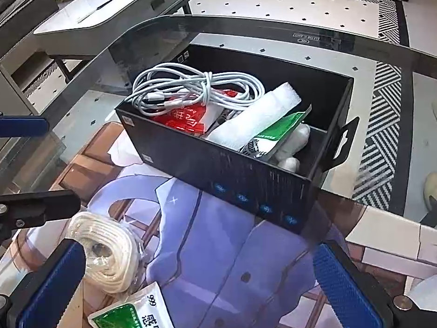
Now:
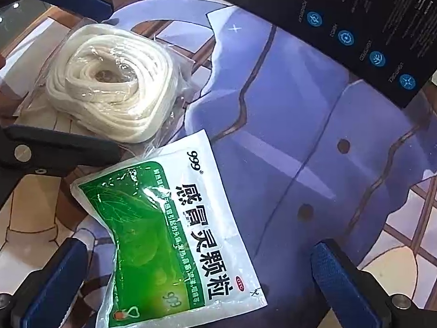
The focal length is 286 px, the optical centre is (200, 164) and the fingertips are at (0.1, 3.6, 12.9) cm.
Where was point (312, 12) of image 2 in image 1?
[217, 184]
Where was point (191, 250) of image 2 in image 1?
out of view
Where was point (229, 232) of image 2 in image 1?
out of view
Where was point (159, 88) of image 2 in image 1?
[125, 260]
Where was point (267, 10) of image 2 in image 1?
[193, 181]
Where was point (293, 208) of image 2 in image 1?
[211, 322]
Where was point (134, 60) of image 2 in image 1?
[110, 242]
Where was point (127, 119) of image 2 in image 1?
[111, 281]
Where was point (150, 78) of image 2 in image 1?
[120, 254]
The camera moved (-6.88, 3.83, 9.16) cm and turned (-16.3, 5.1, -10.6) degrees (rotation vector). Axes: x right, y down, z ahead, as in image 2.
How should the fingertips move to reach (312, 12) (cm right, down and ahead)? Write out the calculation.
In image 1: (217, 184)
Lens distortion: too large to triangulate
Depth by eye ~ 13.8 cm
Right of the camera ~ 6.4 cm
Down from the camera ~ -8.7 cm
From the fingertips = (right, down, depth) - fingertips = (6.4, -8.7, 13.8) - (0.1, 3.6, 12.9) = (6.3, -12.3, 0.9) cm
Between the fingers? no
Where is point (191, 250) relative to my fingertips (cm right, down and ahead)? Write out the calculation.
In image 1: out of view, so can't triangulate
Depth by eye ~ 11.0 cm
Right of the camera = (x - centre x) * depth / focal length = (191 - 200) * 11.0 / 286 = -0.3 cm
Down from the camera = (y - centre y) * depth / focal length = (250 - 164) * 11.0 / 286 = 3.3 cm
From the fingertips = (right, down, depth) - fingertips = (-0.3, 3.3, 11.0) - (0.1, 3.6, 12.9) = (-0.4, -0.3, -1.9) cm
Between the fingers? yes
